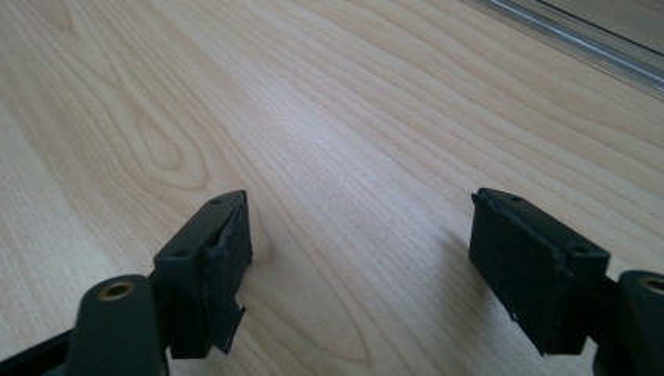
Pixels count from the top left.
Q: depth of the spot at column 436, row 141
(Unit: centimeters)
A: 12.7 cm
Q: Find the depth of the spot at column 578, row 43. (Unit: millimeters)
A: 155 mm
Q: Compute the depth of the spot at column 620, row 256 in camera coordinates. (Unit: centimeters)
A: 10.4 cm
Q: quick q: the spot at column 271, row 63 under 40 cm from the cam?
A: yes
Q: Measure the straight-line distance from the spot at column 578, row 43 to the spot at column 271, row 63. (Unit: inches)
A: 5.5 in
